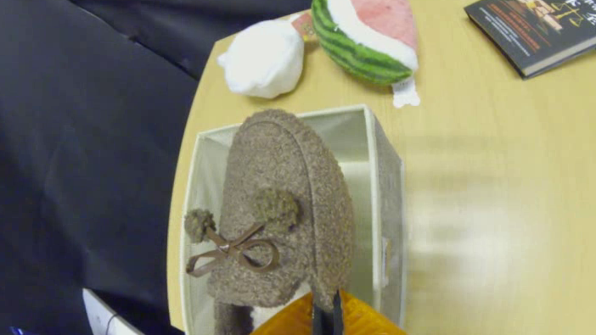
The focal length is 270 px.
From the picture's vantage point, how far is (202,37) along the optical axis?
29.13 inches

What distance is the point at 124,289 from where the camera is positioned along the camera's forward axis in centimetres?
76.2

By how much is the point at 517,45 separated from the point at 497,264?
0.350m

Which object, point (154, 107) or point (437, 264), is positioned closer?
point (437, 264)

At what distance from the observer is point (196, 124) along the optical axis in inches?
22.97

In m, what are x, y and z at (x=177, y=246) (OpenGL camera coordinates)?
(-0.243, -0.173, -0.483)

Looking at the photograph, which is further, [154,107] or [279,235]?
[154,107]

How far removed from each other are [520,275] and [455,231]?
0.369 feet

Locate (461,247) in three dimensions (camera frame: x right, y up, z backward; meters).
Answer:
(0.192, -0.110, -0.271)

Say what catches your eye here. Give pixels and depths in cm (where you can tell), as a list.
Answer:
- fuzzy brown shoe (284, 204)
- open storage box (382, 145)
- wooden table (535, 204): 23.5 cm

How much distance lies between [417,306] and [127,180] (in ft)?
2.957

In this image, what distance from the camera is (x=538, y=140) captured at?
0.252m

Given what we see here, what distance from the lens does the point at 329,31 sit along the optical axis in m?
0.330

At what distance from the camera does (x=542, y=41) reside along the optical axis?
22.2 cm

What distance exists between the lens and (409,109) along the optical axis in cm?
35.9

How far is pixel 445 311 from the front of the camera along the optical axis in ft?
0.831

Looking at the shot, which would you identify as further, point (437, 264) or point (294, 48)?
point (294, 48)

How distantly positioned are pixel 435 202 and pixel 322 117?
0.634 feet
